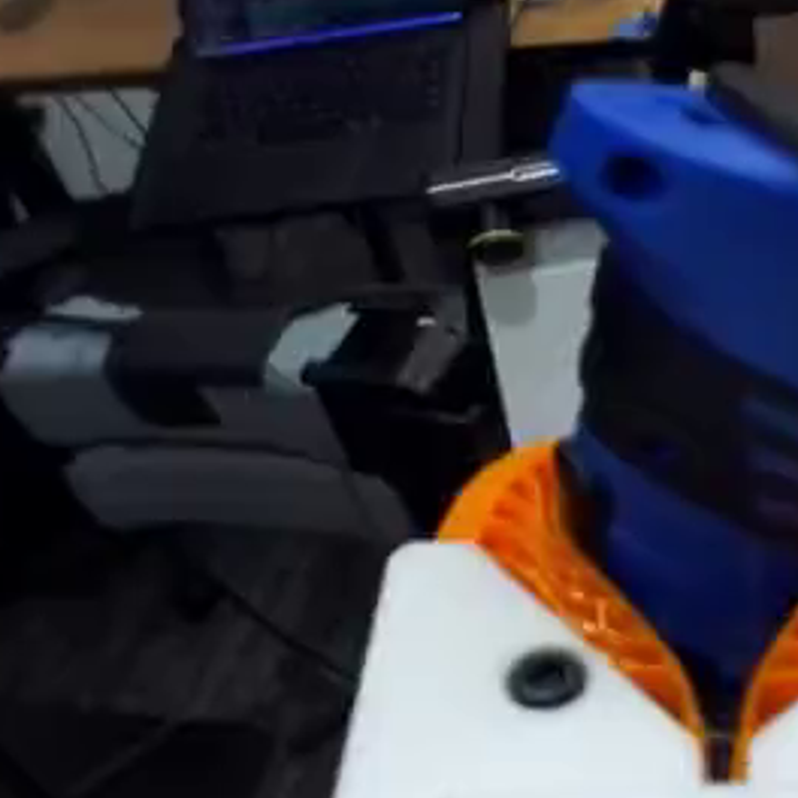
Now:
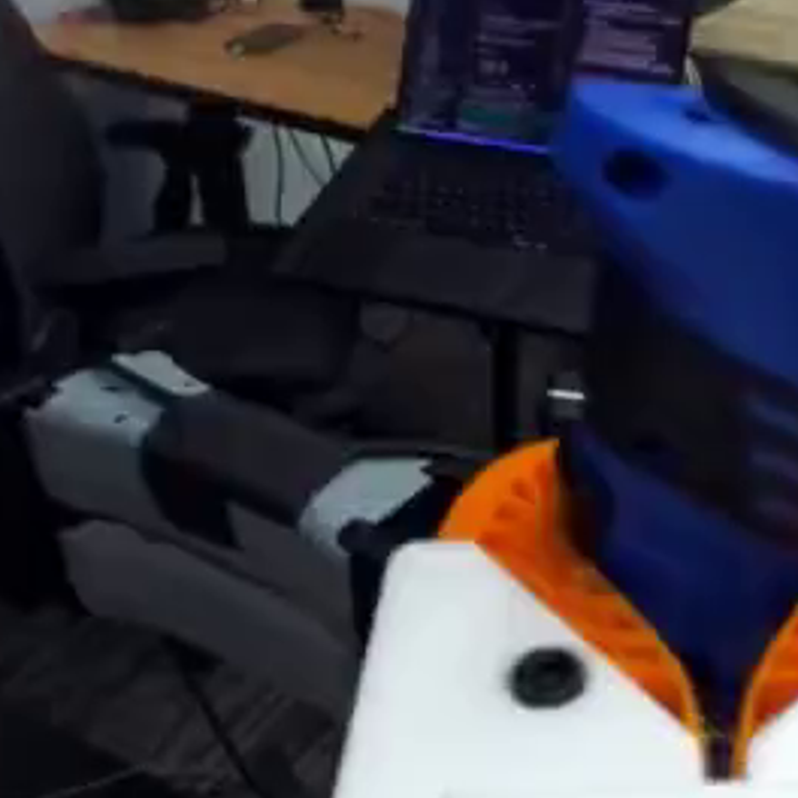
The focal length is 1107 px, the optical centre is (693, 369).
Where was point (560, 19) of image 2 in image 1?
out of view
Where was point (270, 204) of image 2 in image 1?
[86, 175]
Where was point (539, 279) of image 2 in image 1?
[383, 154]
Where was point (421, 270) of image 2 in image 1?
[271, 180]
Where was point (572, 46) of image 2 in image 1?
out of view
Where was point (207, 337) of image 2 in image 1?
hidden
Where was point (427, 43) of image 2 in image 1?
out of view
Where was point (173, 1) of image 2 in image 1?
out of view
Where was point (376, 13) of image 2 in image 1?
out of view
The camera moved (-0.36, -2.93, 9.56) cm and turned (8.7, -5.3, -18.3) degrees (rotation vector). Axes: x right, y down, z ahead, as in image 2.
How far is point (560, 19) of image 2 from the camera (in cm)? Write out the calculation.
In image 1: out of view, so can't triangulate
Estimated depth ≈ 115.1 cm
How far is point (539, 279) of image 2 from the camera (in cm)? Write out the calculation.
In image 1: (383, 154)
Lens distortion: small
Corrected for the turn = (383, 154) rotated by (-8.7, 5.3, 18.3) degrees = (548, 258)
Parallax in y = 258 − 279 = -21 px
Pixels from centre = 258 − 369 = -111 px
Depth = (focal length × move down − pixels from centre × move ahead) ÷ parallax = (1107 × (-2.93) − (-111) × 9.56) ÷ (-21) = (-3243.51 − (-1061.16)) ÷ (-21) = -2182.35 ÷ (-21) = 103.9 cm
